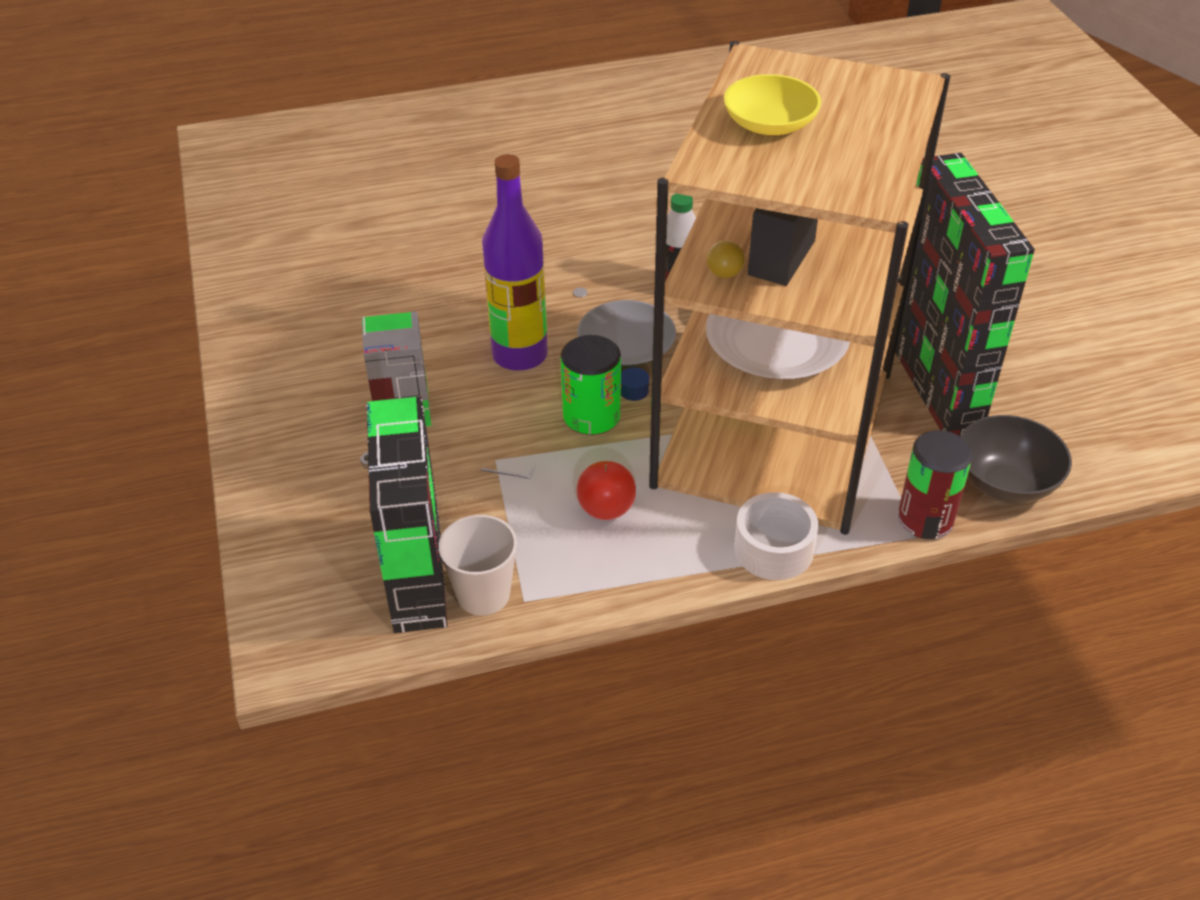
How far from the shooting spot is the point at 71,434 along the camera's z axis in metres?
3.006

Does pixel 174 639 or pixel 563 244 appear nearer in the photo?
pixel 563 244

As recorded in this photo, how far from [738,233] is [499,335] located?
39.2 centimetres

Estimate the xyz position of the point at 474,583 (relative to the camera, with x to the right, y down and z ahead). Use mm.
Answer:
(-135, 143, 1418)

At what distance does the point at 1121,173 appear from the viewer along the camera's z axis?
207.2cm

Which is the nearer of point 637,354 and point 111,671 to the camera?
point 637,354

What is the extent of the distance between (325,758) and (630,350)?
108.5cm

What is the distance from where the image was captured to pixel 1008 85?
2260 millimetres

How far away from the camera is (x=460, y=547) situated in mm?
1474

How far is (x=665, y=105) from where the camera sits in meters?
2.224

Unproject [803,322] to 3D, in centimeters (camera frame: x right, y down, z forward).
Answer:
(21.0, -13.2, 136.4)

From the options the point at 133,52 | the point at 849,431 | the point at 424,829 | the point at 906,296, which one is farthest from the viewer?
the point at 133,52

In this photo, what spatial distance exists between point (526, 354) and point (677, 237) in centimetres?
26.2

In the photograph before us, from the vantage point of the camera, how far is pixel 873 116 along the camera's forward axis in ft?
4.512

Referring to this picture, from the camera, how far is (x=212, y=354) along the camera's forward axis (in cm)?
178.7

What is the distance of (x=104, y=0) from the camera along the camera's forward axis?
447.6cm

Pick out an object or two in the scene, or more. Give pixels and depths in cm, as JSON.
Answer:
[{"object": "can", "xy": [591, 384], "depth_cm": 160.6}]

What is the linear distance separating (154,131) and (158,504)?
1.530 meters
